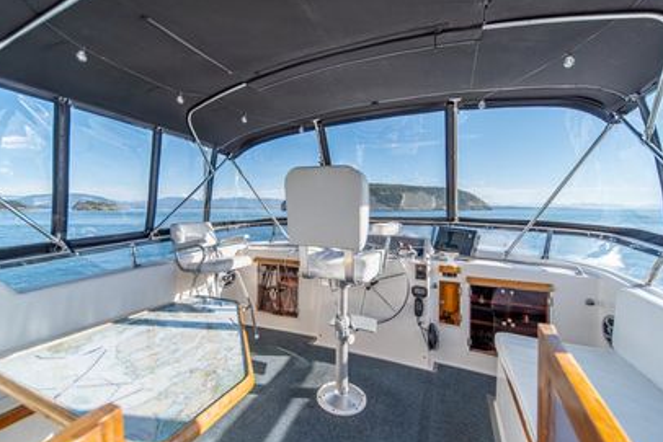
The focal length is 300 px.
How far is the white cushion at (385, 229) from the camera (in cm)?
270.5
